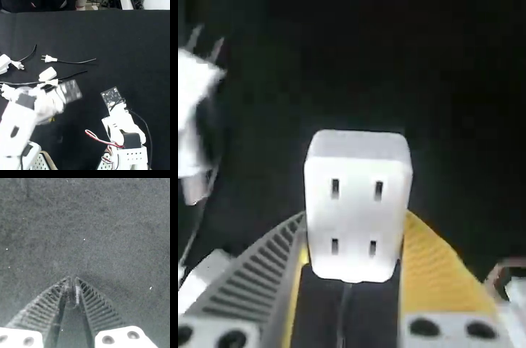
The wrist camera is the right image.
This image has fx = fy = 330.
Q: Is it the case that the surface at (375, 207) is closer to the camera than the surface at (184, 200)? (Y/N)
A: Y
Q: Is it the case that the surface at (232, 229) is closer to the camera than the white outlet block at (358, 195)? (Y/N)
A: N
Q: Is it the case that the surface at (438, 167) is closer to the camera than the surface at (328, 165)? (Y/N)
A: N
